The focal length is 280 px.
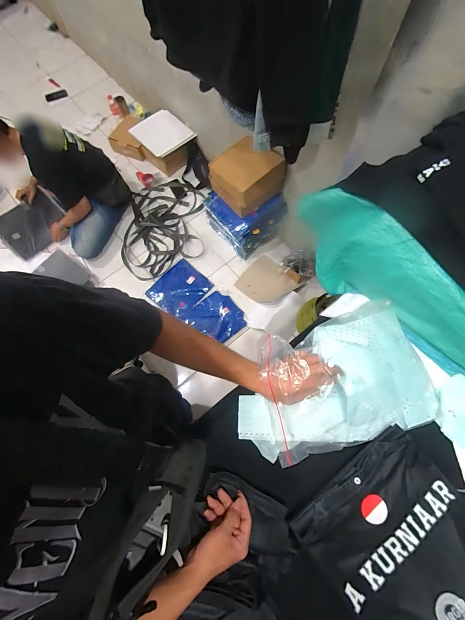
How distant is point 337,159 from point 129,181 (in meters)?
1.35

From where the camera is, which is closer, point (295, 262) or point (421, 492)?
point (421, 492)

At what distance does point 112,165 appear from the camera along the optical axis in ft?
4.87

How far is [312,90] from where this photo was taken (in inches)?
25.81

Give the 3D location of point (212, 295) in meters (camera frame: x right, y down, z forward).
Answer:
(-0.110, -0.082, 1.534)

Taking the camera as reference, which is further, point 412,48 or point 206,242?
point 206,242

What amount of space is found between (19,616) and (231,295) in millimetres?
1363

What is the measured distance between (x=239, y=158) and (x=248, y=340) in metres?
0.87

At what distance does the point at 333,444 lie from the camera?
1.818ft

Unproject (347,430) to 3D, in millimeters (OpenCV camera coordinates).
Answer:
(229, 242, 553)

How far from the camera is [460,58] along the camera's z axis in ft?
2.17

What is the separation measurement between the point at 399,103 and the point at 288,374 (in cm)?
84.9

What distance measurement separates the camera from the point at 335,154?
107.4 centimetres

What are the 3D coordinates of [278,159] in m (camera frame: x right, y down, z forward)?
(0.195, -0.643, 1.182)

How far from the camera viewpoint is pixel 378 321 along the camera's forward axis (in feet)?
2.02

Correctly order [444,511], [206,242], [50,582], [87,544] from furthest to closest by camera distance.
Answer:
1. [206,242]
2. [444,511]
3. [87,544]
4. [50,582]

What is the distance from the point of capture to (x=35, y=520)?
203 mm

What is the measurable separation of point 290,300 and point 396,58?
95.6cm

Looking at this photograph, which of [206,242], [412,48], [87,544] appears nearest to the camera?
[87,544]

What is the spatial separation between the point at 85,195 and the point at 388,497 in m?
1.74

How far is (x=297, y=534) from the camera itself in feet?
1.64

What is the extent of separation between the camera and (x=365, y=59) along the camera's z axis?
0.76 m

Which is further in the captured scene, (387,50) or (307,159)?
(307,159)
